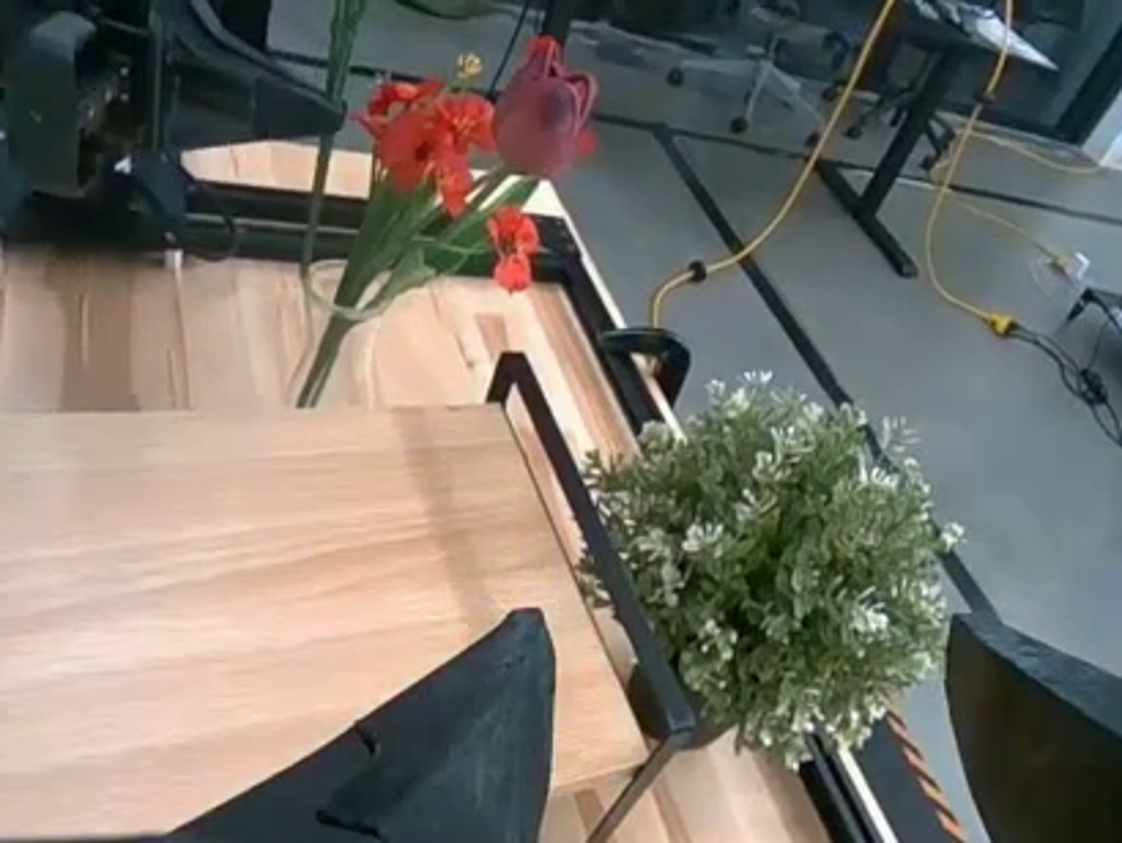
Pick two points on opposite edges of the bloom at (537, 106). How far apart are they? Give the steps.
True span: about 3.5 cm
Edges: (499, 103), (589, 112)
Apparent span = sqrt((589 - 499)^2 + (112 - 103)^2) = 90 px
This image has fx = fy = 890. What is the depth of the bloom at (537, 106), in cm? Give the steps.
Distance = focal length * true span / apparent span = 890 * 3.5 / 90 = 34.6 cm
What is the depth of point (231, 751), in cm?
28.1
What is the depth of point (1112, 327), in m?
3.493
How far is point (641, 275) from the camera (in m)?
2.534
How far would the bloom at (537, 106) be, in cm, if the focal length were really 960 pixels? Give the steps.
Distance = focal length * true span / apparent span = 960 * 3.5 / 90 = 37.3 cm
